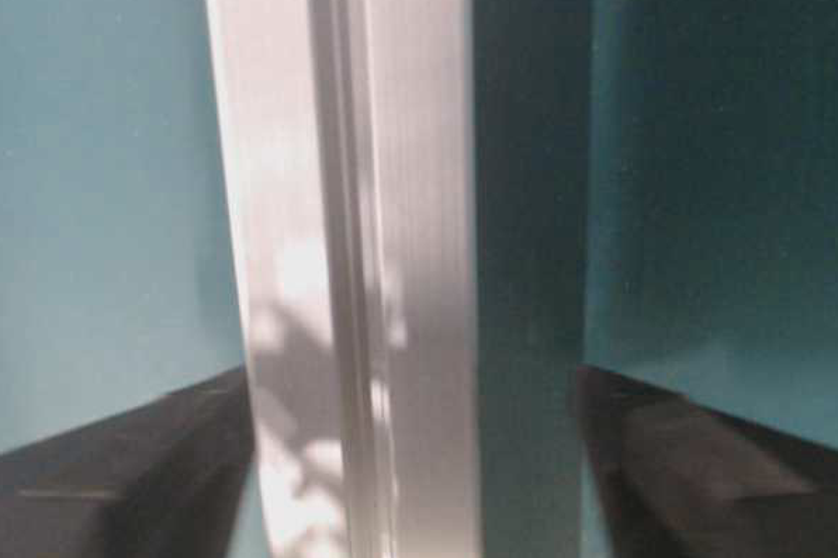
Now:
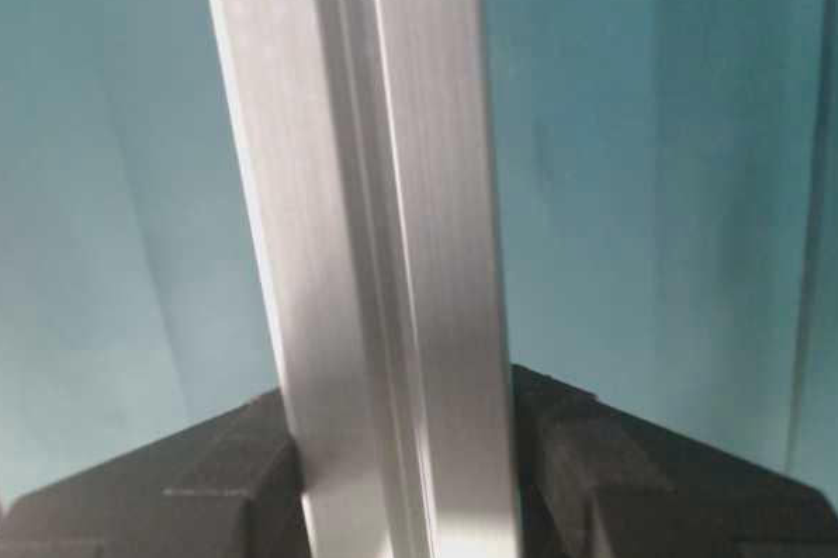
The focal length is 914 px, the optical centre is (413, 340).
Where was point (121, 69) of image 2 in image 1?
out of view
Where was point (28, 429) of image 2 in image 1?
out of view
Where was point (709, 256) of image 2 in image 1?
out of view
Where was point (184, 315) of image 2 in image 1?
out of view
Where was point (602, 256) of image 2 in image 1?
out of view
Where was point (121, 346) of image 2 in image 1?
out of view
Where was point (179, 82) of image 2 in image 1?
out of view
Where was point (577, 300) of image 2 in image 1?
out of view
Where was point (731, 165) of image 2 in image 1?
out of view
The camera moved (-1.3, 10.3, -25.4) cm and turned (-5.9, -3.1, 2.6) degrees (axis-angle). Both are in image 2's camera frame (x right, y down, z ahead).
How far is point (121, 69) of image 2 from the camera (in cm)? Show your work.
Same point in image 1: out of view, so can't triangulate
Estimated depth ≈ 43.0 cm
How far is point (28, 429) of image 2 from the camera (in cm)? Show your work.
Same point in image 1: out of view, so can't triangulate
Estimated depth ≈ 52.5 cm
